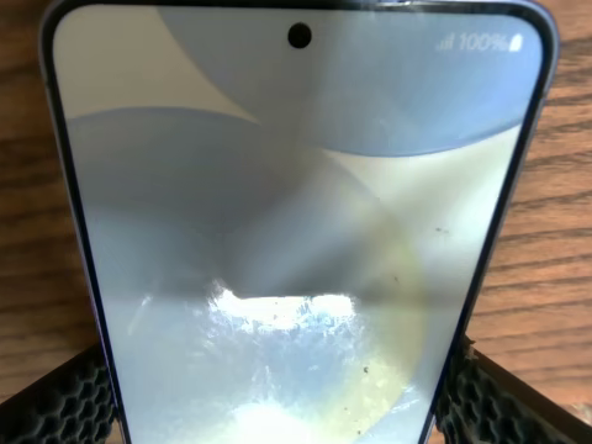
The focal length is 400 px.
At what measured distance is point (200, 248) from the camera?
69 mm

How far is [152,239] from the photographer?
67 mm

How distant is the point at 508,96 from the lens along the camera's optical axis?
6.1 cm

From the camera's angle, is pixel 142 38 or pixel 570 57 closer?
pixel 142 38

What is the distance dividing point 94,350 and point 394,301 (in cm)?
6.3

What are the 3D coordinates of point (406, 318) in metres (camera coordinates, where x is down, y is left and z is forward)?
(0.019, -0.021, 0.080)

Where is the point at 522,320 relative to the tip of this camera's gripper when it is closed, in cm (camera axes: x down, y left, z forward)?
(-0.9, -6.6, 1.2)

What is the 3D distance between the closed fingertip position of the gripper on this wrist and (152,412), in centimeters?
2.6

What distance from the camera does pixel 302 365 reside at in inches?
3.28

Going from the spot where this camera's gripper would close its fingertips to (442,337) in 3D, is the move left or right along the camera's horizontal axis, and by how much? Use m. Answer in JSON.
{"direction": "right", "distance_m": 0.038}

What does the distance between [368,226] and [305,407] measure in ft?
0.151

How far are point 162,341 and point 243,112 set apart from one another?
0.048m

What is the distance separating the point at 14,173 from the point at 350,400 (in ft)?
0.269

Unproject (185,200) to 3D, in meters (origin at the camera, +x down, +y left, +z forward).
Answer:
(-0.004, 0.018, 0.064)

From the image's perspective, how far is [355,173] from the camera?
65 mm

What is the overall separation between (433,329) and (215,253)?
4.6 cm

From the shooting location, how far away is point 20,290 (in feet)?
0.264

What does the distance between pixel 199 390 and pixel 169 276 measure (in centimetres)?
3.1

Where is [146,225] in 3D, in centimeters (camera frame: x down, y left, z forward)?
(0.1, 2.5, 6.6)

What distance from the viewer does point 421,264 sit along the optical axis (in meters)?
0.074

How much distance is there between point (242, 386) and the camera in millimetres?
86

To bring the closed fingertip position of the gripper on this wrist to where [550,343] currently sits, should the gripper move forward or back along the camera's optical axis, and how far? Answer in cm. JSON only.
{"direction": "forward", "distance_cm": 1.8}

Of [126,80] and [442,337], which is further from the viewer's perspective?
[442,337]

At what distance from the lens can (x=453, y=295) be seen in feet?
0.256
